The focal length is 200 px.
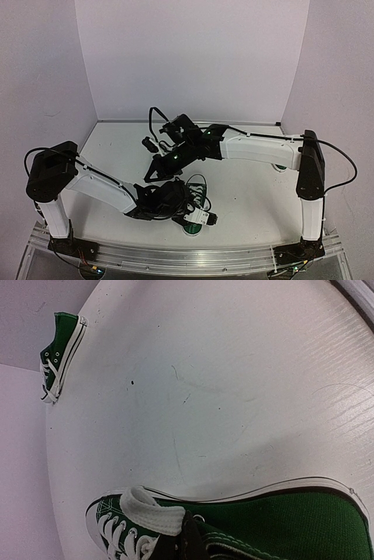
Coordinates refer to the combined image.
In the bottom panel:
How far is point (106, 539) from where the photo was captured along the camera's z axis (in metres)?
0.145

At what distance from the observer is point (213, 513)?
10.3cm

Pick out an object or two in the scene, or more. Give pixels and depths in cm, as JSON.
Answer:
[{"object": "bench", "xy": [234, 396], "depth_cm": 13.6}, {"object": "lilac wall", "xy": [23, 455], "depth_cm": 49.9}]

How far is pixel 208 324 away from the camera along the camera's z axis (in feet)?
0.510

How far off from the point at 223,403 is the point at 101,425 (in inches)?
7.33

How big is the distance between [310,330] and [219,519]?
0.420ft

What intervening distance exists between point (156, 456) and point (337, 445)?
0.146 meters

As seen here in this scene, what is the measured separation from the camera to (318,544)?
64 mm

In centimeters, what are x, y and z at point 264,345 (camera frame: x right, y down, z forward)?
(5.6, -4.9, 12.2)

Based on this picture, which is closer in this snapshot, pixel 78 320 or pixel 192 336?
pixel 192 336

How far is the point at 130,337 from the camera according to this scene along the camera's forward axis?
23.5cm

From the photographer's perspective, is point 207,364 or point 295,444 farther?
point 207,364

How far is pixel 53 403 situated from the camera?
1.573 feet

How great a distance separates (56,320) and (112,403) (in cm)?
26.8

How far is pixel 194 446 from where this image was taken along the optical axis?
0.504ft

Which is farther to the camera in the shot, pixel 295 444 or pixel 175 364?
pixel 175 364

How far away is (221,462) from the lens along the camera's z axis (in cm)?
13.6

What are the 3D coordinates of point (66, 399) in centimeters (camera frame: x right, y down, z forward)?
(-25.6, -3.7, 39.2)
